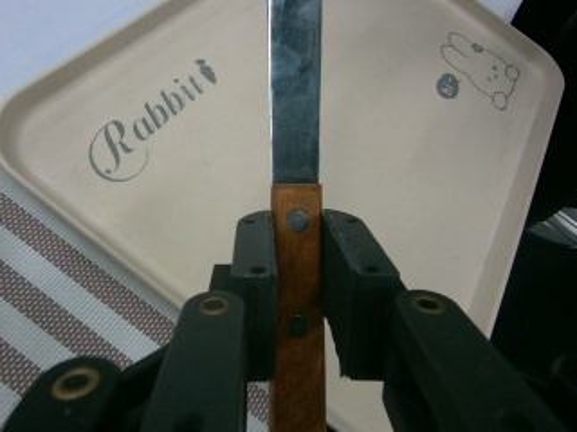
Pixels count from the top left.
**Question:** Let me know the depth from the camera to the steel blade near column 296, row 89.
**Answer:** 96 mm.

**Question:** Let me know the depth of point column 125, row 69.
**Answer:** 223 mm.

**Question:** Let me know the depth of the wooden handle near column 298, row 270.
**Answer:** 95 mm.

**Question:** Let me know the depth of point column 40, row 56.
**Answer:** 215 mm.

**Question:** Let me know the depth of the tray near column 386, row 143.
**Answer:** 269 mm.

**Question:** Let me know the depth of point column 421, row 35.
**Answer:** 338 mm.

